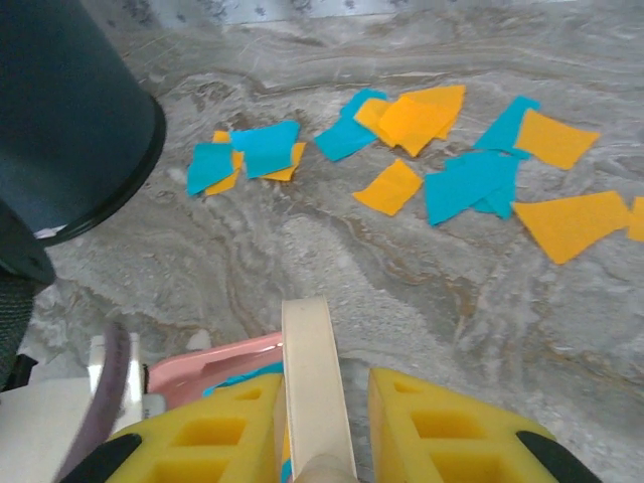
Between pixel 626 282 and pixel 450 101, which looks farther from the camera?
pixel 450 101

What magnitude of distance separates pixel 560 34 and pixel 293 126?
0.282 meters

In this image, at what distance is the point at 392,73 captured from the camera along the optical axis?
407 mm

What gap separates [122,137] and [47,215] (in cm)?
9.9

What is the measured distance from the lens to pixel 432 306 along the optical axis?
28.0 centimetres

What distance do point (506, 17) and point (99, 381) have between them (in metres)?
0.487

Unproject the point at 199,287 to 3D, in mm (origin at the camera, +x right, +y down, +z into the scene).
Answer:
(-103, 38, 327)

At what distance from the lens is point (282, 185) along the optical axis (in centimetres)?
36.3

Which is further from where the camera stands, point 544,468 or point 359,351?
point 359,351

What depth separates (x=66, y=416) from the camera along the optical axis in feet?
0.553

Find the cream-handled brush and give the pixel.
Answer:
(314, 372)

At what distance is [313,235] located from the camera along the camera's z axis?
1.080 ft

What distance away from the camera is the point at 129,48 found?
53.9 cm

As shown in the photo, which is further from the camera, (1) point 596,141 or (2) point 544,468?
(1) point 596,141

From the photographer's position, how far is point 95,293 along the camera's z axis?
345mm

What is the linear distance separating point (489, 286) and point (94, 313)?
0.321 meters

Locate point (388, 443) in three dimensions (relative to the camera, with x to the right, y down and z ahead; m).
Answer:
(0.012, 0.036, 0.070)

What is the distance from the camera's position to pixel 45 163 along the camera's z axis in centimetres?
32.6

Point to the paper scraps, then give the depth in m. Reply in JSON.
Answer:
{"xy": [471, 181], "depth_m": 0.322}
